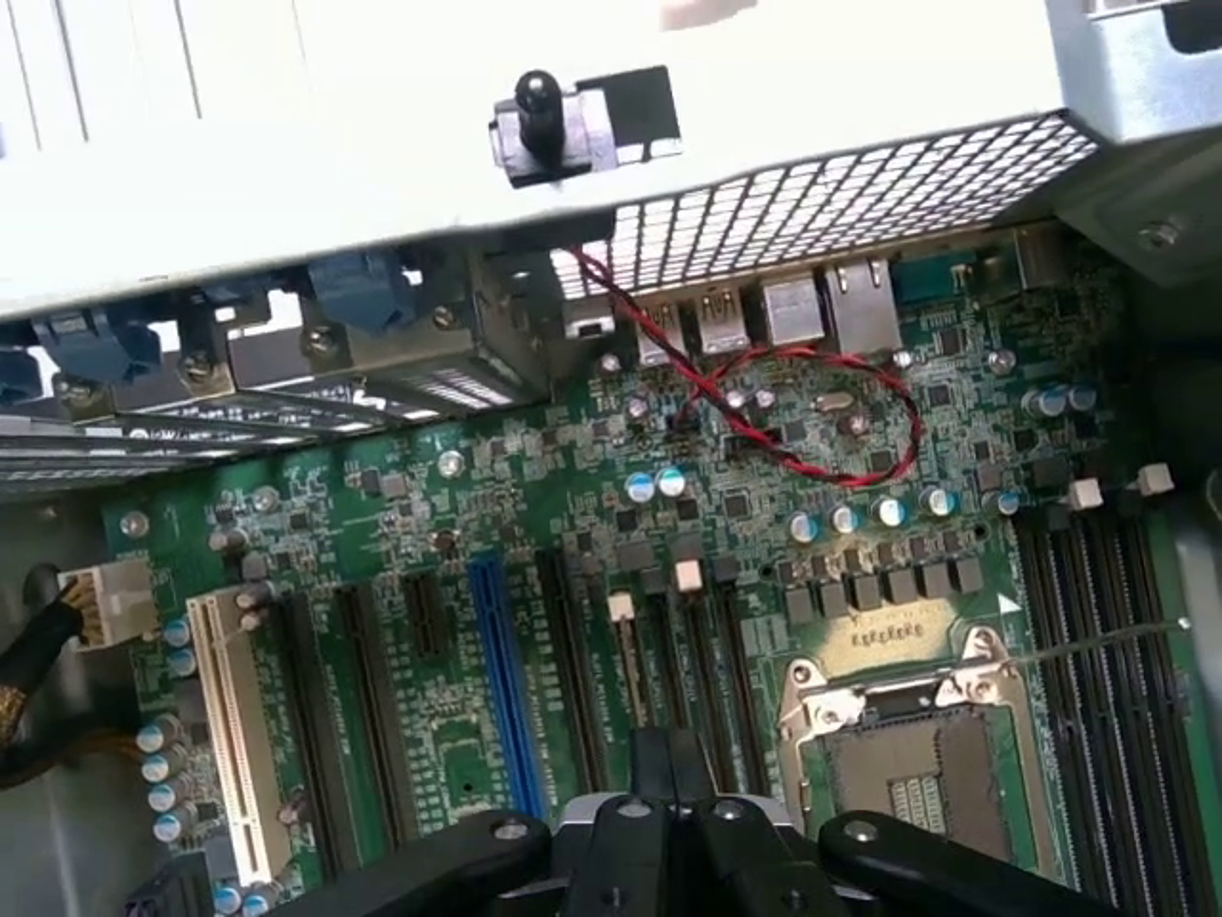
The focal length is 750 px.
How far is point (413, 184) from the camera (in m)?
0.08
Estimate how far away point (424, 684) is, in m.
0.23
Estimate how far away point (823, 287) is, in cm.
20.3
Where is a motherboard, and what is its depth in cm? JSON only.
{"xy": [426, 621], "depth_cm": 22.2}
